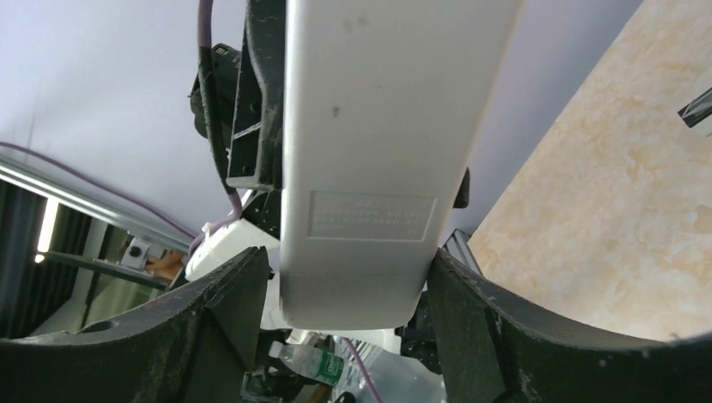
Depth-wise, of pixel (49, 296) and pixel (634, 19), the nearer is pixel (634, 19).
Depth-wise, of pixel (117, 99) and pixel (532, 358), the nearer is pixel (532, 358).
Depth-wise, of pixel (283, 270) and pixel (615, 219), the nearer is pixel (283, 270).
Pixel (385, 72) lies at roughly 3.4 inches from the camera.
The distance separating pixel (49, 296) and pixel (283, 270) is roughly 168.3 inches.
